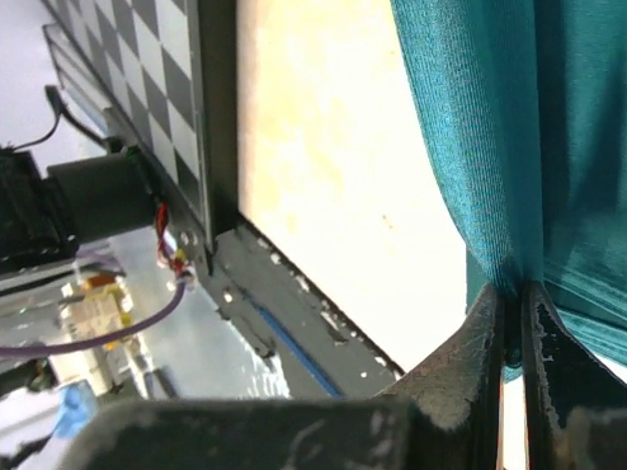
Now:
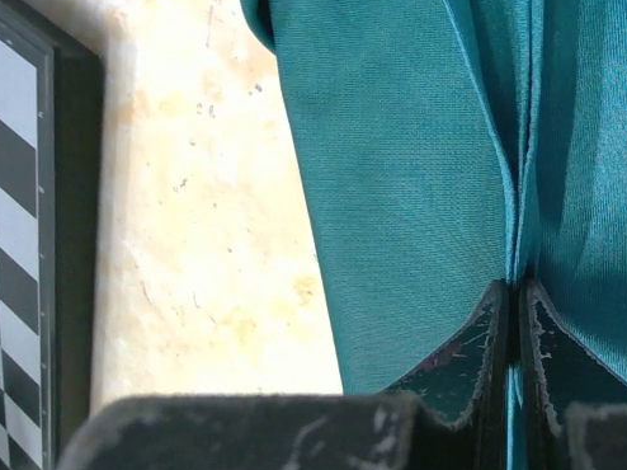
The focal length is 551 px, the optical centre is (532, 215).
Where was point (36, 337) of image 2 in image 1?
[184, 19]
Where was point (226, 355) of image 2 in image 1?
[360, 14]
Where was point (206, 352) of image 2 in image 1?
[339, 18]
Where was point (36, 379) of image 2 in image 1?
[188, 73]
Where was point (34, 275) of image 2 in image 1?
out of view
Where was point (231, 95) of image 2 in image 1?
out of view
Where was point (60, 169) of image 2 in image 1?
out of view
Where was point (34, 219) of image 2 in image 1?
out of view
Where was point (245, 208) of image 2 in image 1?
out of view
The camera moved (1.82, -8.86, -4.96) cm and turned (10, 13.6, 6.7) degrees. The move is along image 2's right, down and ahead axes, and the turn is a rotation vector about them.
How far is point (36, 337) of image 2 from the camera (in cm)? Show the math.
In image 1: (184, 19)
Lens distortion: too large to triangulate
Depth by eye ≈ 27.1 cm
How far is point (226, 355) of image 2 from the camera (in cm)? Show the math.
In image 1: (360, 14)
Lens distortion: small
With the camera's turn undone = (360, 14) rotated by (-10, -13.6, -6.7) degrees = (195, 132)
Parallax in y = 132 − 355 = -223 px
Pixels from centre = 132 − 215 = -83 px
Depth = (focal length × move down − pixels from centre × move ahead) / parallax = (551 × (-8.86) − (-83) × (-4.96)) / (-223) = (-4881.86 − 411.68) / (-223) = -5293.54 / (-223) = 23.7 cm
